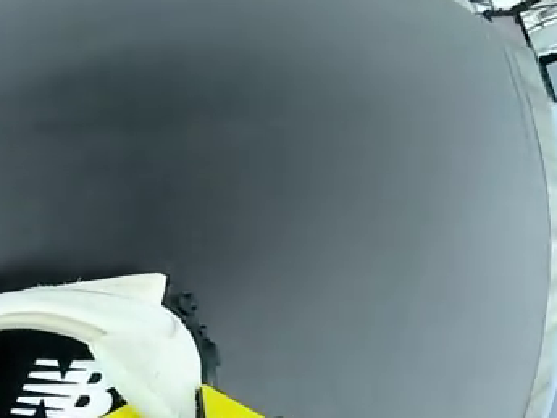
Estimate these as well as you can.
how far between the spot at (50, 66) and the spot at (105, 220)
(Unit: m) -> 0.12 metres.
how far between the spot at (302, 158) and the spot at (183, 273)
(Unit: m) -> 0.11 metres.
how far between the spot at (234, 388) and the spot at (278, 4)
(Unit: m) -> 0.29 metres.
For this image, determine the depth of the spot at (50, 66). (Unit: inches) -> 7 inches.
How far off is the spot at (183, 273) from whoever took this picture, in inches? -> 8 inches.
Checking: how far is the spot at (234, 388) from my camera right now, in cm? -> 21 centimetres.
